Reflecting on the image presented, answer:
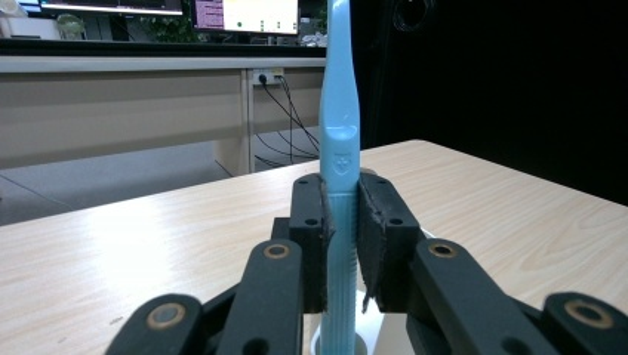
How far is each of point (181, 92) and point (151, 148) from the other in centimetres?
28.2

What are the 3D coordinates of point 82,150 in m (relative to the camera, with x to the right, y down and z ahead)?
(-0.925, -0.110, 1.272)

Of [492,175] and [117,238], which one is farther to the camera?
[492,175]

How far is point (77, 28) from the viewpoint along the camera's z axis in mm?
1342

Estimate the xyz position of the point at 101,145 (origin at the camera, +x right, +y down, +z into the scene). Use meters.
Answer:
(-0.869, -0.131, 1.304)

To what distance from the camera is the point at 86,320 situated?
23.9 cm

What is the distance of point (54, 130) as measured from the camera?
3.903 ft

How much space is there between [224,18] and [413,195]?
5.180ft

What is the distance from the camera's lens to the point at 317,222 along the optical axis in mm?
78

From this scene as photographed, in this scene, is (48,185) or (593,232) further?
(48,185)

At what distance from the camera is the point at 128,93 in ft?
4.207

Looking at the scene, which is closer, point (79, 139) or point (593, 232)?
point (593, 232)

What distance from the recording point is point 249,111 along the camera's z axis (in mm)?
1617

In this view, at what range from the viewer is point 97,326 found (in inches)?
9.20

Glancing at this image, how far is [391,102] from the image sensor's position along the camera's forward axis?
1409 millimetres

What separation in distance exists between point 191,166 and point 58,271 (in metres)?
1.973

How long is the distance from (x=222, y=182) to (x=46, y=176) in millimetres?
1908
